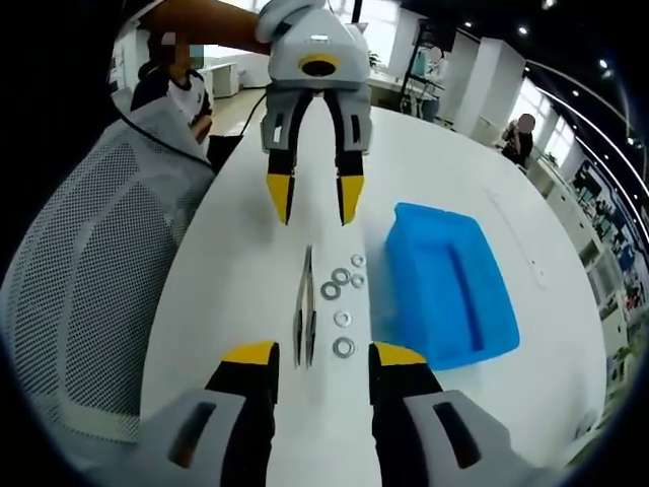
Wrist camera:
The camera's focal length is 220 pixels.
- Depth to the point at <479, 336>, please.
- 7.0 inches
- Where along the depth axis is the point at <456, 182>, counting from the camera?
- 15.4 inches
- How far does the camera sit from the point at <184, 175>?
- 9.5 inches
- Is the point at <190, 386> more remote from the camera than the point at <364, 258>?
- no
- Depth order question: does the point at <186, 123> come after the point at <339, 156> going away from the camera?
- yes
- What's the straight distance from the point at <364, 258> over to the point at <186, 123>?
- 12.4 inches
